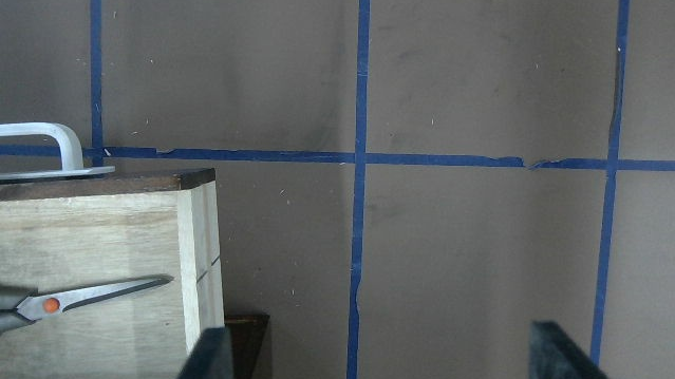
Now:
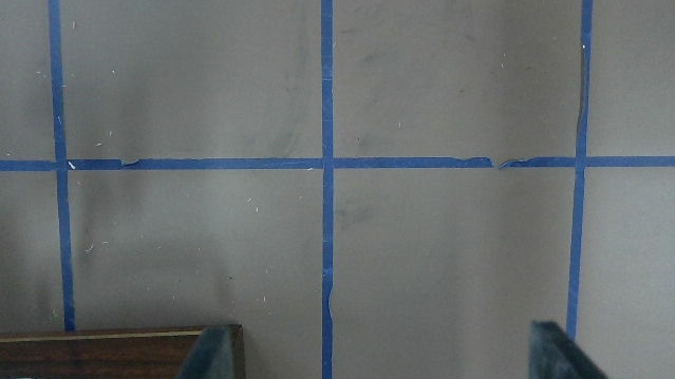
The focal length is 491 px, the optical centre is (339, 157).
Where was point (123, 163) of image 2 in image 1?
[157, 151]
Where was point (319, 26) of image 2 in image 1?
[356, 22]
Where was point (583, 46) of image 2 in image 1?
[619, 49]
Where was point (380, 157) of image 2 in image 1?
[412, 154]
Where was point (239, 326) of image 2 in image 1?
[267, 317]
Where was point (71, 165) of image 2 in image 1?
[107, 152]
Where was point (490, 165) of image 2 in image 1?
[522, 165]
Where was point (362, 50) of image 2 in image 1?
[398, 46]
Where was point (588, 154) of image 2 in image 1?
[620, 157]
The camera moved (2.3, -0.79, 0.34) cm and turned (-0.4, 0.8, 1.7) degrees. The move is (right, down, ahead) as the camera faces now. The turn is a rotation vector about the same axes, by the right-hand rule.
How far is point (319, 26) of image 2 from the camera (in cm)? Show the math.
Same point in image 1: (356, 22)
Lens distortion: small
With the camera's turn undone = (356, 22) rotated by (0.4, -0.8, -1.7) degrees = (345, 18)
Shift in x = 345 − 319 = 26 px
Pixels from centre = 345 − 339 = 6 px
Depth = (focal length × move right − pixels from centre × move ahead) ÷ shift = (491 × 2.3 − 6 × 0.34) ÷ 26 = (1129.3 − 2.04) ÷ 26 = 1127.26 ÷ 26 = 43.4 cm
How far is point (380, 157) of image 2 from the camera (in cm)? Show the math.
Same point in image 1: (412, 154)
Lens distortion: small
With the camera's turn undone = (412, 154) rotated by (0.4, -0.8, -1.7) degrees = (405, 149)
Shift in x = 405 − 380 = 25 px
Pixels from centre = 405 − 339 = 66 px
Depth = (focal length × move right − pixels from centre × move ahead) ÷ shift = (491 × 2.3 − 66 × 0.34) ÷ 25 = (1129.3 − 22.44) ÷ 25 = 1106.86 ÷ 25 = 44.3 cm
